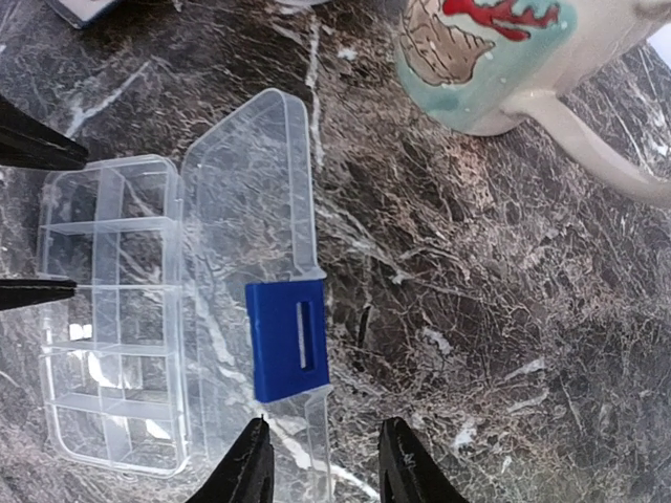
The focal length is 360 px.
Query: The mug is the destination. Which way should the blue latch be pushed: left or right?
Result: right
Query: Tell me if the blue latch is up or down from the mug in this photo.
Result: down
